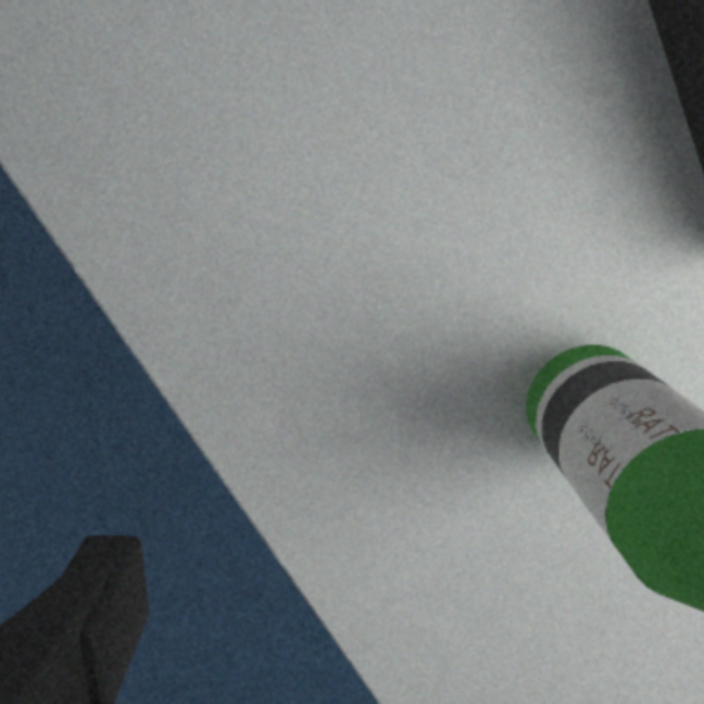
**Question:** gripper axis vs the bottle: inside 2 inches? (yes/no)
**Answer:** No.

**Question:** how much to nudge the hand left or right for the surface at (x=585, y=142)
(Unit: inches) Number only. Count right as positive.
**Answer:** +3.0

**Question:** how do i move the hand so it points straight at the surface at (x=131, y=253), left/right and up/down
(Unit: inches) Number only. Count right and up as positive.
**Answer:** (-4.2, +1.1)

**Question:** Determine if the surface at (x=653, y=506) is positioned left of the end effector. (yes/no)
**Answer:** No.

